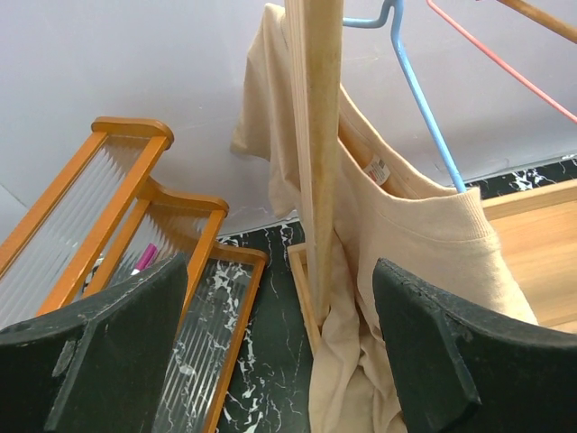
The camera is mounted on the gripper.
Measured along the approach axis, the fingertips are short of the beige garment at (434, 230) by 1.4 inches.
With the gripper as reference, the beige garment at (434, 230) sits to the right.
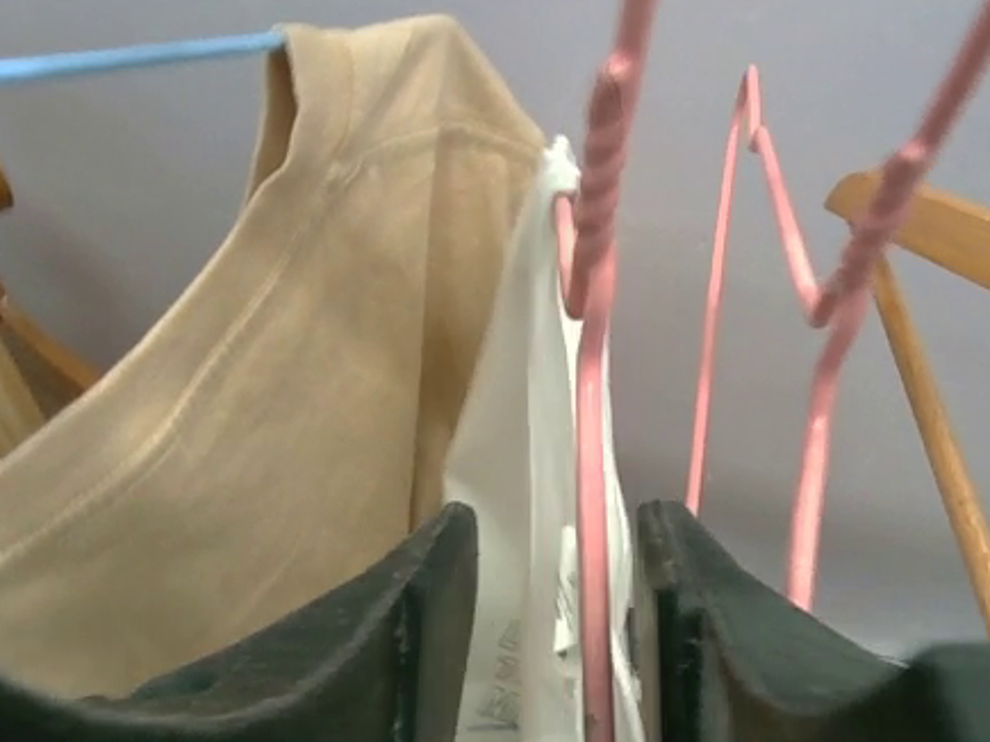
Measured along the approach axis, the fingertips are short of the beige garment at (251, 458) by 3.6 inches.
With the gripper as reference, the beige garment at (251, 458) sits to the left.
